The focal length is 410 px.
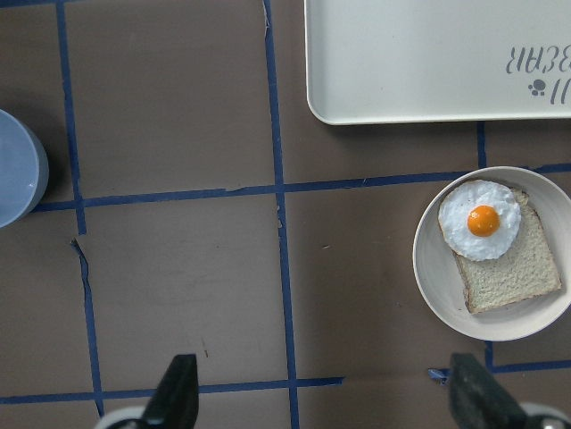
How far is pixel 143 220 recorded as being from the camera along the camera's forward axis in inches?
19.41

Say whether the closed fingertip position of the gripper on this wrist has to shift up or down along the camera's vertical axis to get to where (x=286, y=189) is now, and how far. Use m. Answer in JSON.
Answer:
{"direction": "up", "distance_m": 0.088}

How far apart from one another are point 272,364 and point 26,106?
423mm

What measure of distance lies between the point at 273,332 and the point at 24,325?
30.4 cm

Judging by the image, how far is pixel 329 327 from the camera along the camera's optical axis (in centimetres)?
49.9

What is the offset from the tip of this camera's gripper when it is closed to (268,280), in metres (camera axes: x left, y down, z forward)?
(0.035, 0.019, 0.336)

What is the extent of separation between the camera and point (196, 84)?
482 millimetres

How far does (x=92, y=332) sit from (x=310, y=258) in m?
0.28

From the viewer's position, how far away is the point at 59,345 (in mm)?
504

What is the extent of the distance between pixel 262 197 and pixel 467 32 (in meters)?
0.30

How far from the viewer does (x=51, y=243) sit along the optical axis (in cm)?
49.6

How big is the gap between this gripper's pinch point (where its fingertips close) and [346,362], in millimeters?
366

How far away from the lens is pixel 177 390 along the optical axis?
0.12 meters

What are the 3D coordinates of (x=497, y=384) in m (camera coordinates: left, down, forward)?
(-0.062, 0.050, 0.122)

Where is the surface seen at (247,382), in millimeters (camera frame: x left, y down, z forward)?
(49, 203, 505)

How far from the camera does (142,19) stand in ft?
1.57

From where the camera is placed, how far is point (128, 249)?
496 millimetres

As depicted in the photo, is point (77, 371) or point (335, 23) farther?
point (77, 371)

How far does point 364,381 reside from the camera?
503mm

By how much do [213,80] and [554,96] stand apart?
0.40m

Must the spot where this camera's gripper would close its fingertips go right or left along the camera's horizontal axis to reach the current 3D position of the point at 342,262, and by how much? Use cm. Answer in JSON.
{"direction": "right", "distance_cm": 5.2}

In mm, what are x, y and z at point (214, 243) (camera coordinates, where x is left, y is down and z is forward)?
(88, 33, 494)

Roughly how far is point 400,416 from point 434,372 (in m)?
0.07
